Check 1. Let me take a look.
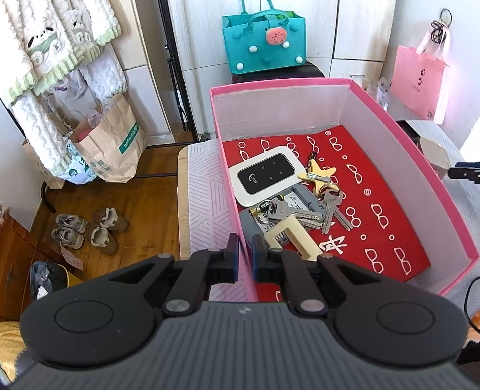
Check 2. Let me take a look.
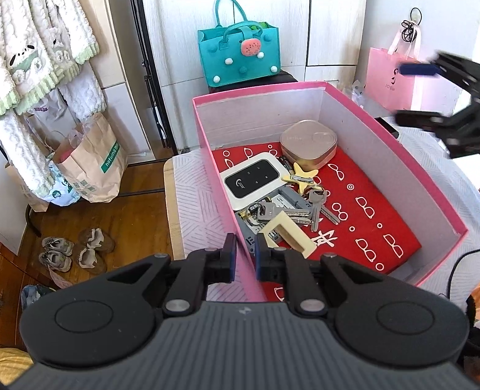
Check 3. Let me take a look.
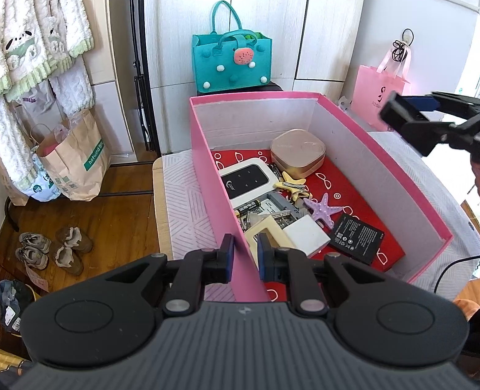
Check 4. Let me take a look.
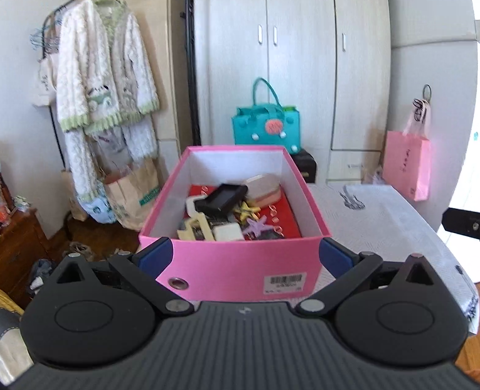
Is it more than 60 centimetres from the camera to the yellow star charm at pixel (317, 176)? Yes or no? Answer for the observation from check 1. No.
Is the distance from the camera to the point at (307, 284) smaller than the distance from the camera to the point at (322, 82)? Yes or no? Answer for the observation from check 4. Yes.
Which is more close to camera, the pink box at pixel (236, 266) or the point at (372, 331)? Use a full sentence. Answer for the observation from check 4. The pink box at pixel (236, 266) and the point at (372, 331) differ in depth, and the closer of them is the point at (372, 331).
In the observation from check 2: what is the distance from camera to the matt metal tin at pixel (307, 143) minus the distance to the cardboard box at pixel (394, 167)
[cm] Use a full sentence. Relative to the camera, the matt metal tin at pixel (307, 143) is deeper than the cardboard box at pixel (394, 167) by 8.1 centimetres.
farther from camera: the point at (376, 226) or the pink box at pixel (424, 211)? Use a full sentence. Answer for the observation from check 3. In terms of distance to the camera, between the point at (376, 226) and the pink box at pixel (424, 211) the larger belongs to the point at (376, 226).
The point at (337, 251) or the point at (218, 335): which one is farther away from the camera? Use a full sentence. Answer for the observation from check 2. Of the point at (337, 251) and the point at (218, 335), the one sitting further away is the point at (337, 251).
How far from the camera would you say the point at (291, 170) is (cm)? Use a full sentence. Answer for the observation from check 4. As far as I can tell, the point at (291, 170) is 39.6 centimetres from the camera.
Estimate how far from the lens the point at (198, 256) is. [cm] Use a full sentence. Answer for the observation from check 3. The distance from the camera to the point at (198, 256) comes out to 9.6 centimetres.
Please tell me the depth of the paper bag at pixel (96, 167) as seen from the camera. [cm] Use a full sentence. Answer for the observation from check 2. The estimated depth of the paper bag at pixel (96, 167) from the camera is 83.7 centimetres.
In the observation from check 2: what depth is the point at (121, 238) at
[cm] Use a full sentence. Measured from the camera, the point at (121, 238) is 101.9 centimetres away.
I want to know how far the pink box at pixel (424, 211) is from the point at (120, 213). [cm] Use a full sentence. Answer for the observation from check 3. The 3D distance between the pink box at pixel (424, 211) and the point at (120, 213) comes to 118.5 centimetres.
